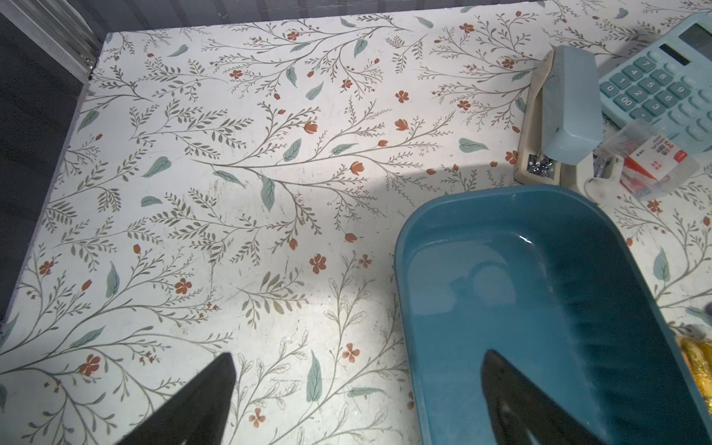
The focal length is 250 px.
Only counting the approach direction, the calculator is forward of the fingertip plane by 24.5 centimeters.
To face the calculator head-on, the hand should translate 32.7 centimeters to the right and 8.2 centimeters up.
